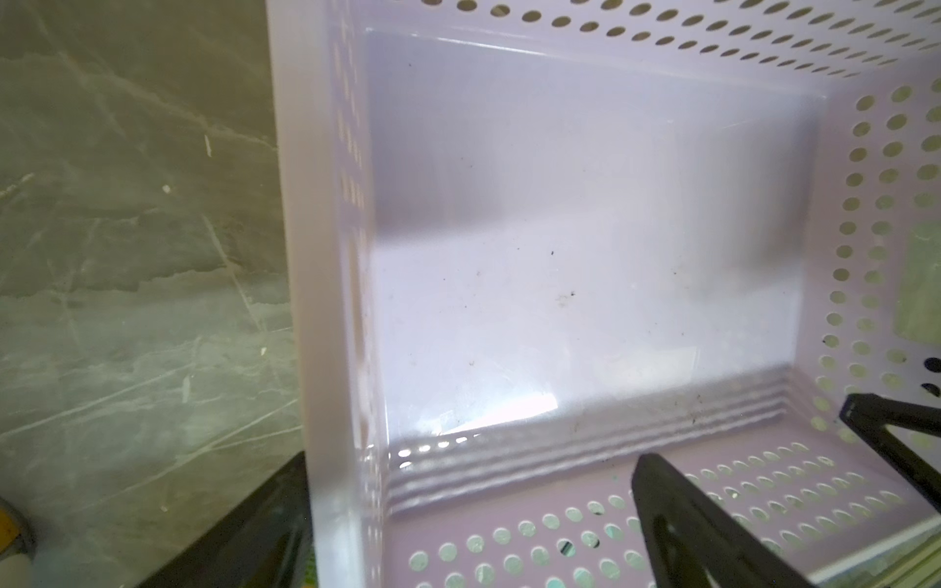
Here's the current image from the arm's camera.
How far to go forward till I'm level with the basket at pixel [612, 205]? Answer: Approximately 12.7 centimetres
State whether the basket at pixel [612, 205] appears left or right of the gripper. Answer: Right
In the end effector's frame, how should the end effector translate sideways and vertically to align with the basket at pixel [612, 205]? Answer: Right: 8.1 centimetres and up: 4.1 centimetres
